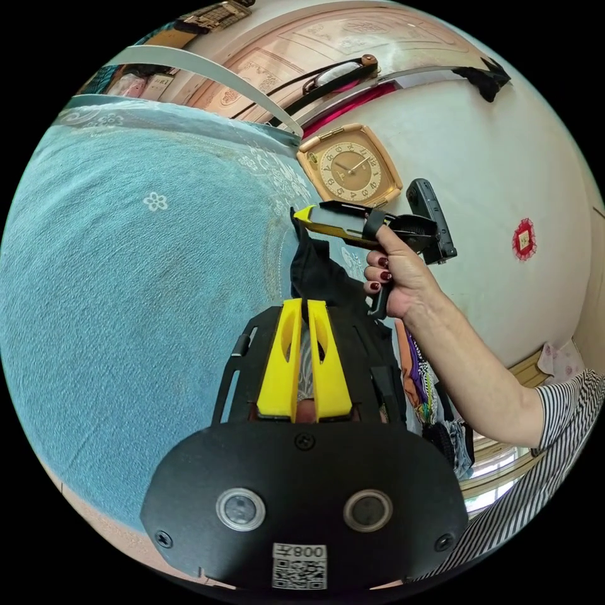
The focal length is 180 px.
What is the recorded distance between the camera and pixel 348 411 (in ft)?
0.201

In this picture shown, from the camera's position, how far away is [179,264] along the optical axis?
0.393 feet

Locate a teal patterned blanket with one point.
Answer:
[126,265]

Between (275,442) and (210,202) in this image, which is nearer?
(275,442)

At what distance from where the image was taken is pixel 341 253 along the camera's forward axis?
55.6 cm

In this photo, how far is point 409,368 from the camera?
774 mm

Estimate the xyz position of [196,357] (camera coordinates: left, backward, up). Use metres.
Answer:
(0.077, -0.109, -0.035)

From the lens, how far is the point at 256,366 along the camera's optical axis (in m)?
0.077

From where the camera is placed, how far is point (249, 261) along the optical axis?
0.628 feet

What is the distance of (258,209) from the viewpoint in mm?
244

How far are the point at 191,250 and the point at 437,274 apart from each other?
1.149 metres

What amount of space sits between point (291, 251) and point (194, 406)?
0.253m

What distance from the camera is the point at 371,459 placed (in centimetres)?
4.1

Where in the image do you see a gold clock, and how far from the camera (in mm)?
[350,167], 605 mm

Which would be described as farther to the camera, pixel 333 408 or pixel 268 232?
pixel 268 232

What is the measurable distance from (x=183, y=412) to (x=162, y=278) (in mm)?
96

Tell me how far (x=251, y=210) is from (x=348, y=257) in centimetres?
44.5

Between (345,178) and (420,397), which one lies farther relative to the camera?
(420,397)

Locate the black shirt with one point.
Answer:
(318, 271)

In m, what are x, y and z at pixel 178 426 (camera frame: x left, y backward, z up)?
(0.080, -0.079, -0.075)
